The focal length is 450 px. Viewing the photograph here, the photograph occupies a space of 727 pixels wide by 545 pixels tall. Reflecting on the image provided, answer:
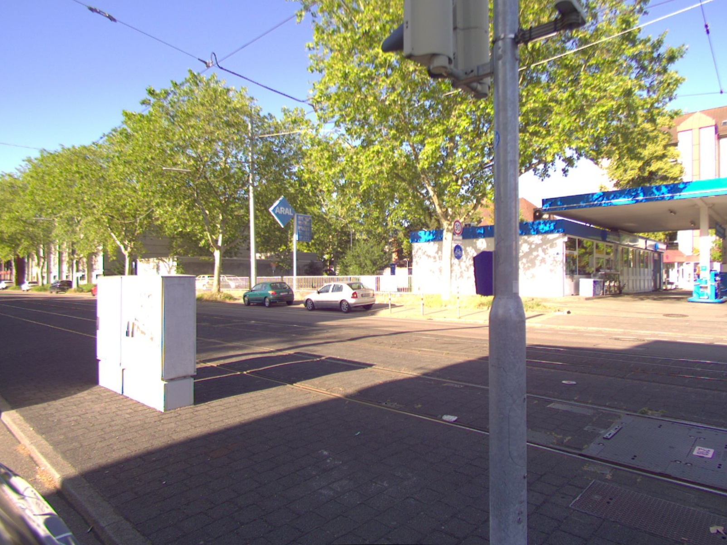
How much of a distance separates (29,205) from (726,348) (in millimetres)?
66346

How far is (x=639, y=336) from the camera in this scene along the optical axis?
36.7 ft

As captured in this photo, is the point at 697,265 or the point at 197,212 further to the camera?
the point at 697,265

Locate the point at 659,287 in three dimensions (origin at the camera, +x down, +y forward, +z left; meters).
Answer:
(1.26, 37.00, -24.95)

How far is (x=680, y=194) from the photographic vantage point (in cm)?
1860

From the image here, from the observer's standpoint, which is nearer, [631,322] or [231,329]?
[231,329]

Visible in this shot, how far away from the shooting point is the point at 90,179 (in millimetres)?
39456

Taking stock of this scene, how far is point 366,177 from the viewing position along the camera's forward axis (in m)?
19.5

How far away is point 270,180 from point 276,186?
8.48 feet

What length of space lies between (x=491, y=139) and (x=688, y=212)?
27.2 metres

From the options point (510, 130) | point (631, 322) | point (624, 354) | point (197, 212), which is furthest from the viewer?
point (197, 212)

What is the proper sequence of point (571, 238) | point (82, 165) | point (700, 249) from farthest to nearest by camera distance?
point (700, 249)
point (82, 165)
point (571, 238)

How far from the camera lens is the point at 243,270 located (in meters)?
51.4

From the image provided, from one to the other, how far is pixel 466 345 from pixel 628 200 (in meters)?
15.4

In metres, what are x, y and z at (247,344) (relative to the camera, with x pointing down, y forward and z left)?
(1.48, 9.70, 2.43)

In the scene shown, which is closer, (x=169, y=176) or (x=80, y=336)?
(x=80, y=336)

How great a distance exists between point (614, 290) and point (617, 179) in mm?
30875

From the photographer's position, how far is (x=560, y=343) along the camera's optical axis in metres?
9.52

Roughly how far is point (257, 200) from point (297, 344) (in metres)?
26.2

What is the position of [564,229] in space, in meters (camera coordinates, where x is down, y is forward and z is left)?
(-2.09, 22.13, -10.03)

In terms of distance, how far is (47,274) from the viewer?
8219 cm

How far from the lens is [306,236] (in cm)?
3256

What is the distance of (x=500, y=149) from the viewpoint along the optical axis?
1.84 metres
